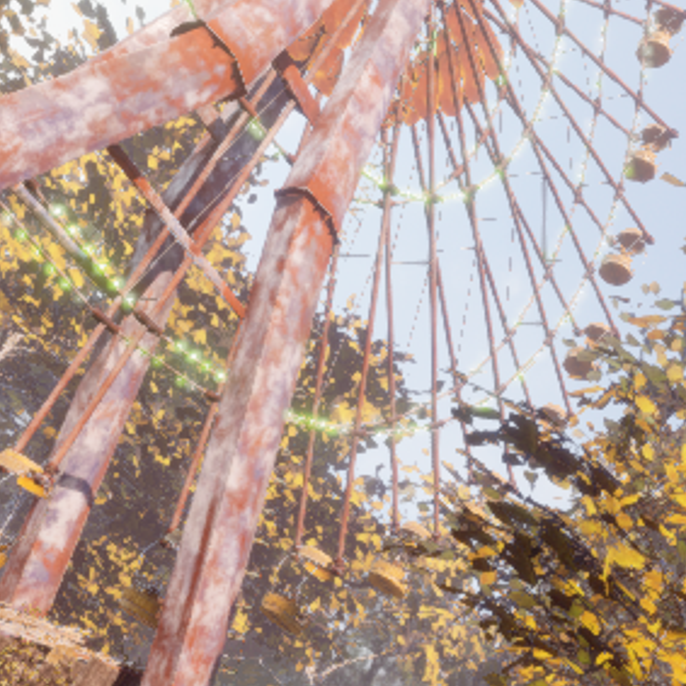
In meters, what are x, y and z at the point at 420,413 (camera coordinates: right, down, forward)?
(5.12, 5.01, 52.00)

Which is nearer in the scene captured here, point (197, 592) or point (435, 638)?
point (197, 592)

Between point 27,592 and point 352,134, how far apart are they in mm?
15608

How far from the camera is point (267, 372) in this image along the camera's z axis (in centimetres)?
1855

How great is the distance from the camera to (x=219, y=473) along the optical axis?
58.4 feet

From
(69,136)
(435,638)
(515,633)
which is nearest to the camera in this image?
(515,633)

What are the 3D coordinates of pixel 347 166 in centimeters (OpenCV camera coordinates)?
(8, -432, 2095)

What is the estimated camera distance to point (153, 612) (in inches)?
785

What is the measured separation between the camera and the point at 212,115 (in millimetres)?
24464

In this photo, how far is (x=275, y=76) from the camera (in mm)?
24910

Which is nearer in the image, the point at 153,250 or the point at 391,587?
the point at 153,250

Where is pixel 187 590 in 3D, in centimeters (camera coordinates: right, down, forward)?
(-356, 567, 1689)

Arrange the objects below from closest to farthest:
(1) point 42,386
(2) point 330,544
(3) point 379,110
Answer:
1. (3) point 379,110
2. (2) point 330,544
3. (1) point 42,386

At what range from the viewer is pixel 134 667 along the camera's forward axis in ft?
60.5

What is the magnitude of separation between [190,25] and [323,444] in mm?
37363

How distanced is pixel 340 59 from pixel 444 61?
144 inches

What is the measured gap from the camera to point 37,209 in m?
21.1

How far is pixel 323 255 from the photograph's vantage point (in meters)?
20.2

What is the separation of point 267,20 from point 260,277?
560 centimetres

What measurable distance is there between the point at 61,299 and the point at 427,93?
2790cm

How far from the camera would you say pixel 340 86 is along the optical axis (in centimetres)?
2233

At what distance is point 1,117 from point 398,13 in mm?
13025

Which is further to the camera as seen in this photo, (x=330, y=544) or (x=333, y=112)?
(x=330, y=544)
